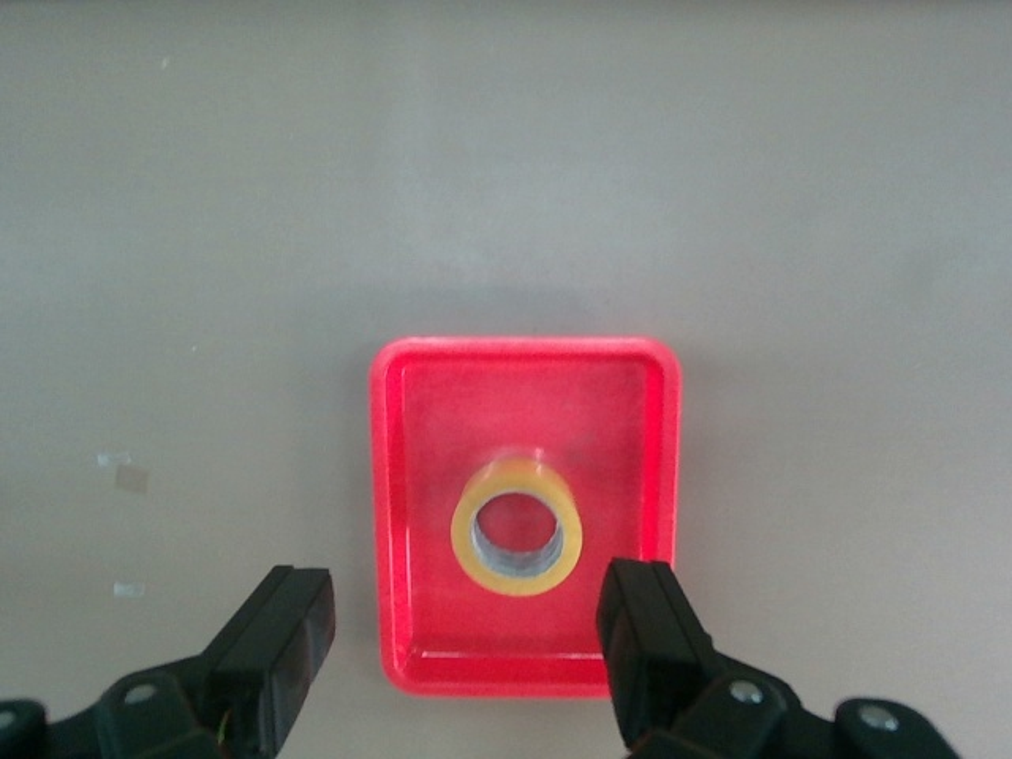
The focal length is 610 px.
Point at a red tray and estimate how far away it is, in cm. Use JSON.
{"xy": [585, 407], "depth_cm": 54.8}
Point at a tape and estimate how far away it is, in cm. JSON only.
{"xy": [511, 573], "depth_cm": 53.0}
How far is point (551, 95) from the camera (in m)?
0.512
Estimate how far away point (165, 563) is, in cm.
58.3
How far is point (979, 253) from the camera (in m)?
0.518
